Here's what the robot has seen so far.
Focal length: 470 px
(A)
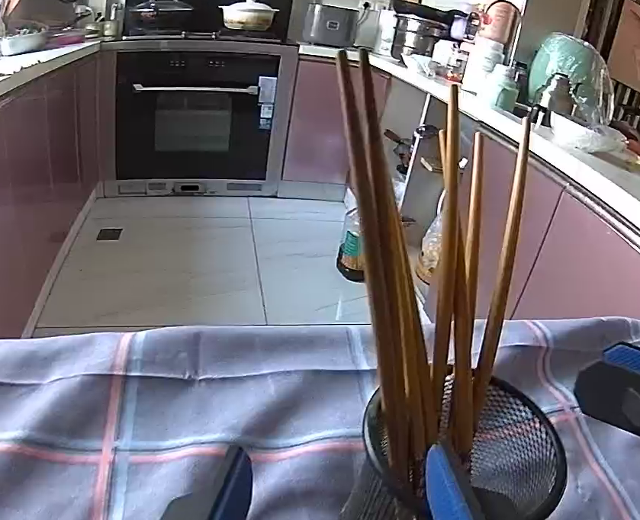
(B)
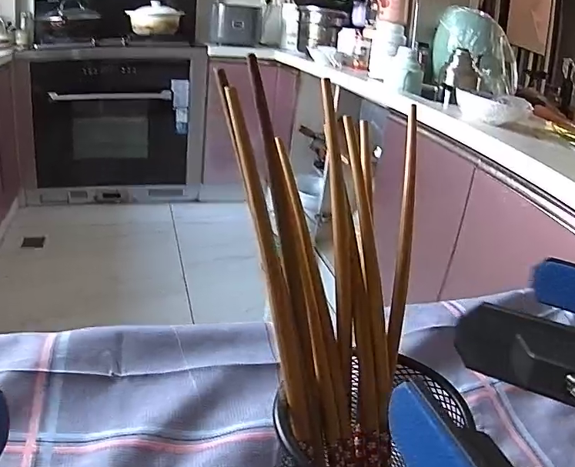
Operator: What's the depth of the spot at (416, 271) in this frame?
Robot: 116.7cm
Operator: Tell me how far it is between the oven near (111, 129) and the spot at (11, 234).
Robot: 66.8cm
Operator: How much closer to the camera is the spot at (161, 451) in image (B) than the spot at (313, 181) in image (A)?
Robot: 209.4cm
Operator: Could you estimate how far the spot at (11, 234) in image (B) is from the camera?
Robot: 181.2cm
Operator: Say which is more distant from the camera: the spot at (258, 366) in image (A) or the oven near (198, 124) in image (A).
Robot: The oven near (198, 124) in image (A)
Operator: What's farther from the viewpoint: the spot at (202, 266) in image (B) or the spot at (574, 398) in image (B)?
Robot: The spot at (202, 266) in image (B)
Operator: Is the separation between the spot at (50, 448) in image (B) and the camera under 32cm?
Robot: Yes
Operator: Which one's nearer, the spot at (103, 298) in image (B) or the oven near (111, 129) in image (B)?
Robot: The spot at (103, 298) in image (B)
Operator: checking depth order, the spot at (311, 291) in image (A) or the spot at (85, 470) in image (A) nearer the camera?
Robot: The spot at (85, 470) in image (A)
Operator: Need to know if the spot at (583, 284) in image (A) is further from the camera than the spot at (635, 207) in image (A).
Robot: Yes
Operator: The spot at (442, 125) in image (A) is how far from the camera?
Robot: 156.1cm
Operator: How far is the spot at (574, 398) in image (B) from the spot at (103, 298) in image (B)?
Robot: 162.3cm
